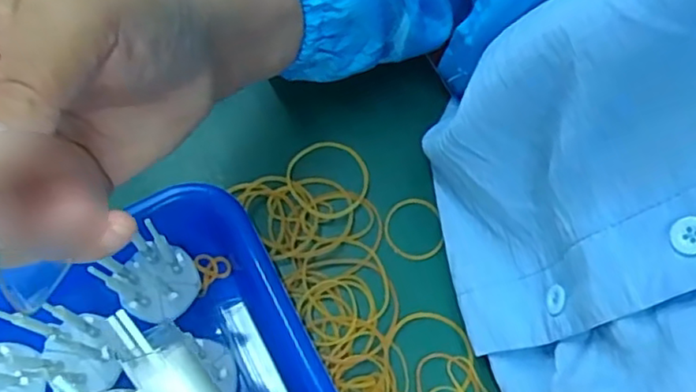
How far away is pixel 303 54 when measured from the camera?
29.9 centimetres

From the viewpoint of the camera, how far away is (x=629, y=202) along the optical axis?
0.725ft

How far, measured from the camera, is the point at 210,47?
24.2 cm

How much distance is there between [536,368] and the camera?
28.4cm

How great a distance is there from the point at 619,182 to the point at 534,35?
0.06m

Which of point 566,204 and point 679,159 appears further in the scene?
point 566,204

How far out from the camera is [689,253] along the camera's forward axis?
20.3cm

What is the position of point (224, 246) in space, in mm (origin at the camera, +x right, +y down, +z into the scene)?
(-64, 26, 323)

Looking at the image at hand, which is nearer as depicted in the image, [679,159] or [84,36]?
[84,36]

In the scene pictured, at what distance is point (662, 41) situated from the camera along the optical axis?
18.8 cm

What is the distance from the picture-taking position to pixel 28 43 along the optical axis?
174 mm

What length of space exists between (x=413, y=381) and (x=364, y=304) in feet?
0.15

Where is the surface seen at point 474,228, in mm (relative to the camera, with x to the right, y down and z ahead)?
(63, 16, 310)

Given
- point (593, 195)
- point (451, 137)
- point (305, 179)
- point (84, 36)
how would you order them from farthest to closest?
point (305, 179) → point (451, 137) → point (593, 195) → point (84, 36)

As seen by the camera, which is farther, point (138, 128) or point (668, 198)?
point (138, 128)

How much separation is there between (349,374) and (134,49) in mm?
187

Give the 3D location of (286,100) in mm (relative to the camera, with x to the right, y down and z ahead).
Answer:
(-36, -55, 365)

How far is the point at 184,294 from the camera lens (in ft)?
1.03

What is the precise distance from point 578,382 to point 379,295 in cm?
11.3

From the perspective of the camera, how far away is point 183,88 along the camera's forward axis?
237mm

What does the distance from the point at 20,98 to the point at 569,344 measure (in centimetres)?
21.8

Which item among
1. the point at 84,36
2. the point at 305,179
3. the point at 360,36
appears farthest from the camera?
the point at 305,179

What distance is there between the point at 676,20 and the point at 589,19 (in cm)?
2.6
